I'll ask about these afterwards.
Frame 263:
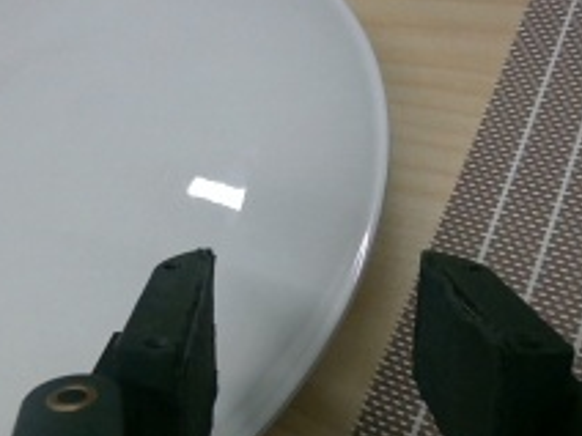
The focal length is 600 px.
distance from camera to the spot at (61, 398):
6.7 cm.
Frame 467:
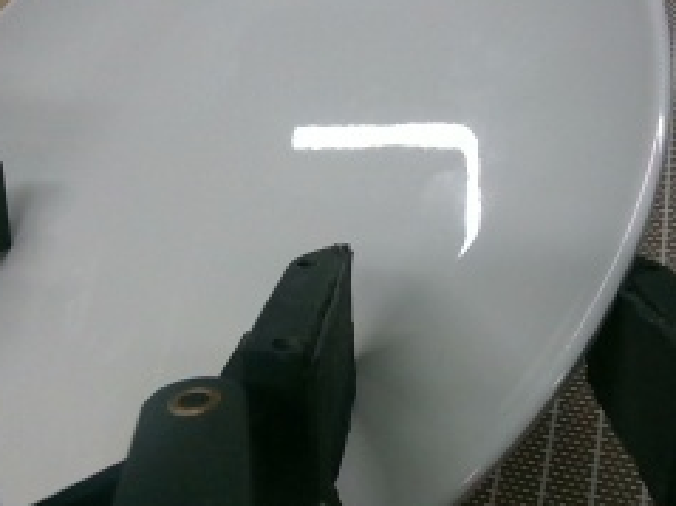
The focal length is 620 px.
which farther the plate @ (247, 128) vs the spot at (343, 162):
The plate @ (247, 128).
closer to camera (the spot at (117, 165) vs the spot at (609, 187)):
The spot at (609, 187).
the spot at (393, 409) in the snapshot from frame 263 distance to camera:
13.3 cm.
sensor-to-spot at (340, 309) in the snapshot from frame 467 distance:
8.5 cm.
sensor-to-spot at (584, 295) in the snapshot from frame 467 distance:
8.0 cm.
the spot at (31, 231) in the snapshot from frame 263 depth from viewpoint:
17.9 cm.
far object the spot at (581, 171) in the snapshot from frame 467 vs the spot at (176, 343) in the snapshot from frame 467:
The spot at (176, 343) in the snapshot from frame 467.
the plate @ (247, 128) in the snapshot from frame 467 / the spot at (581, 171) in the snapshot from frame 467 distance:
9.1 cm.
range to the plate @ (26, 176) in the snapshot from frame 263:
19.0 cm.
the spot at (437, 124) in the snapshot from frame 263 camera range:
17.3 cm.
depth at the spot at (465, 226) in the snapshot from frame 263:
15.4 cm.
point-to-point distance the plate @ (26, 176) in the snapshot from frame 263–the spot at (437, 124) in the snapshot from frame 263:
12.8 cm.
